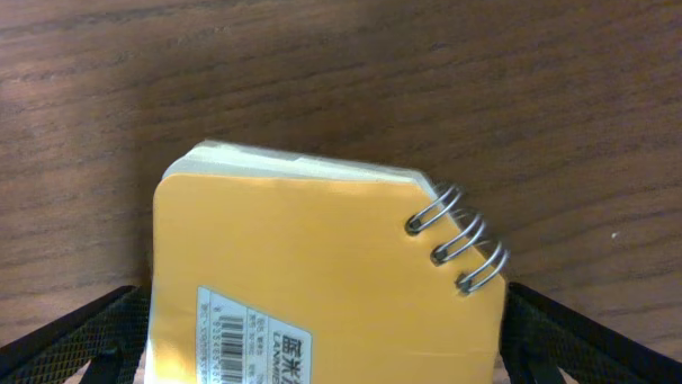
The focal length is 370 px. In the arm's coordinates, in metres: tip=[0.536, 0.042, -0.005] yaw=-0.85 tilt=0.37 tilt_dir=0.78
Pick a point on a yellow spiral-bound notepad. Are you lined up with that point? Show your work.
Yellow spiral-bound notepad: at (312, 273)
Where the gripper would land: (317, 313)
Offset right in the picture ≈ 0.000 m
Offset up in the picture ≈ 0.016 m
Picture right, in the arm's axes = (cos(yaw), sin(yaw)) = (cos(-0.85), sin(-0.85)) = (0.660, -0.751)
Picture up, in the arm's axes = (-sin(yaw), cos(yaw)) = (0.751, 0.660)
Move = offset right × picture right + offset up × picture up = 0.000 × (0.660, -0.751) + 0.016 × (0.751, 0.660) = (0.012, 0.011) m
New position = tip + move = (0.536, 0.042) + (0.012, 0.011) = (0.548, 0.053) m
Length of the move = √(0.012² + 0.011²) = 0.016 m
Lined up (within 0.02 m)? 0.016 < 0.02, so yes
